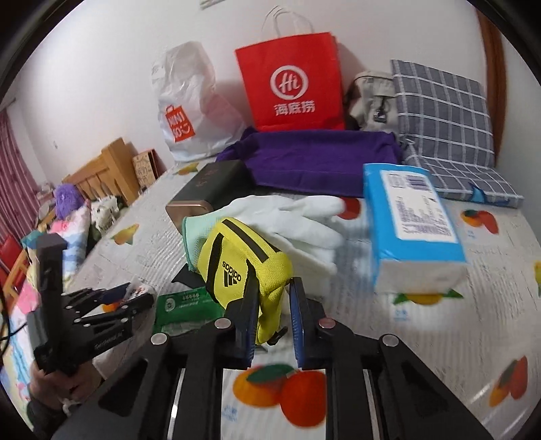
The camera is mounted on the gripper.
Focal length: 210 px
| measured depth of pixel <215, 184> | 27.0 cm |
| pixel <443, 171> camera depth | 26.9 cm |
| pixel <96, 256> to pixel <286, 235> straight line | 41.1 cm |
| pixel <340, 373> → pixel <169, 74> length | 57.3 cm |
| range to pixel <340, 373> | 5.1 cm |
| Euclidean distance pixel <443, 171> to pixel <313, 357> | 38.0 cm |
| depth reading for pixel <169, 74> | 34.6 cm |
